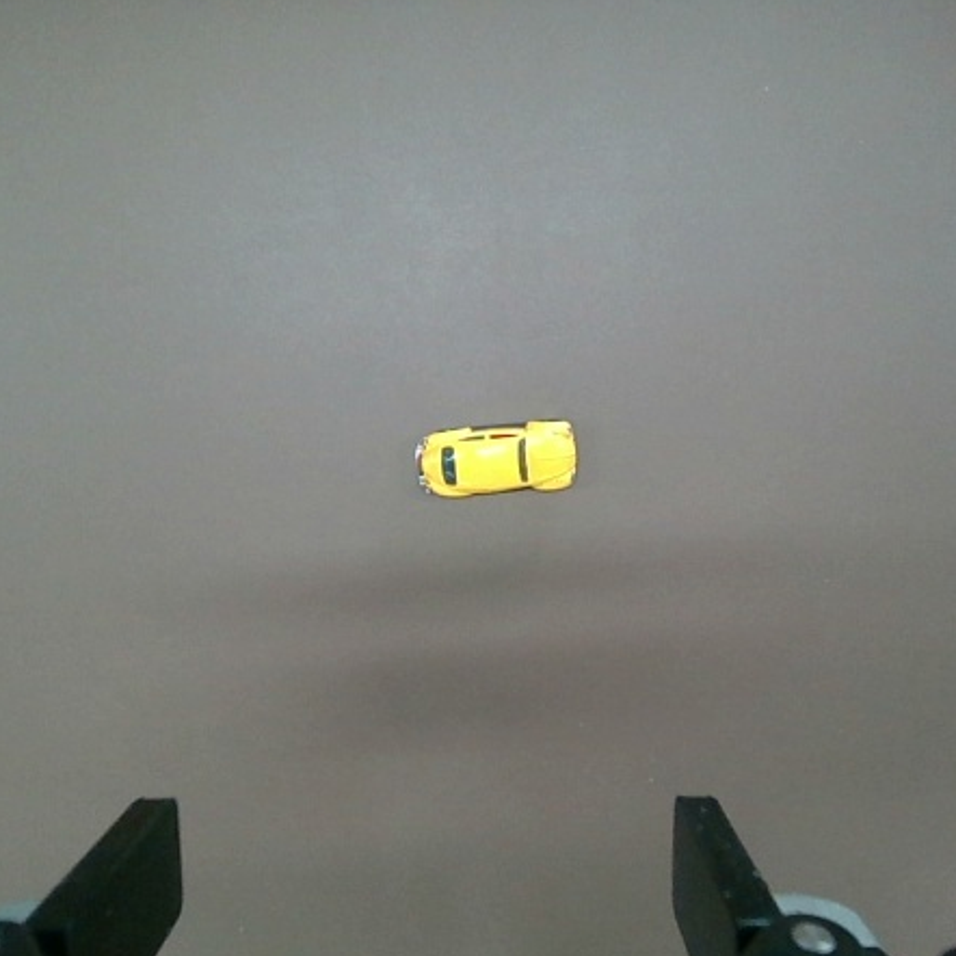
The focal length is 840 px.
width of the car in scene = 4.6 cm
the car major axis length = 10.9 cm
